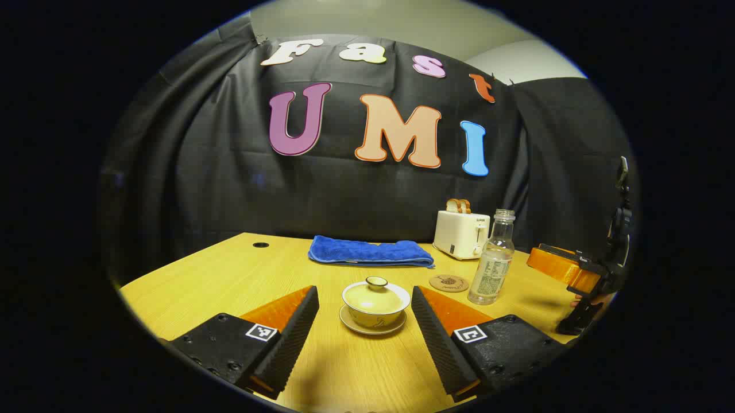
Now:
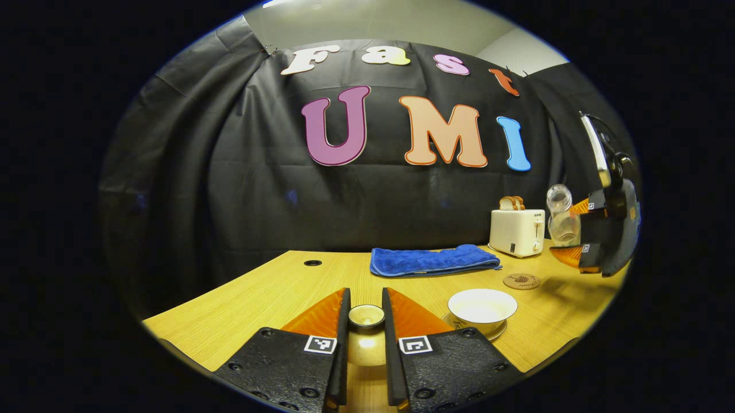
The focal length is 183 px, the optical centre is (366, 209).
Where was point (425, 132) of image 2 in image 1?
[379, 130]
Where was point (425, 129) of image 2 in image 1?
[380, 127]
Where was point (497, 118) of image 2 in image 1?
[461, 122]
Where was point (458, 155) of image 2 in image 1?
[410, 154]
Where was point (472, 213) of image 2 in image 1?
[420, 211]
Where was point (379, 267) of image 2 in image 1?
[315, 252]
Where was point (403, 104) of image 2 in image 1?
[364, 101]
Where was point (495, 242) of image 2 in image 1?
[439, 242]
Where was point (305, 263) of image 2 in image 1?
[254, 244]
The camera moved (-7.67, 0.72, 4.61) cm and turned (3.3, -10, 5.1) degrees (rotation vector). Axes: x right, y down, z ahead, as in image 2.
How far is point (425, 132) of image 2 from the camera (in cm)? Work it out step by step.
Same point in image 1: (379, 130)
Lens distortion: too large to triangulate
Depth ≈ 60.0 cm
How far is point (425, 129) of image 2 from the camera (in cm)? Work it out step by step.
Same point in image 1: (380, 127)
Lens distortion: too large to triangulate
Depth ≈ 59.9 cm
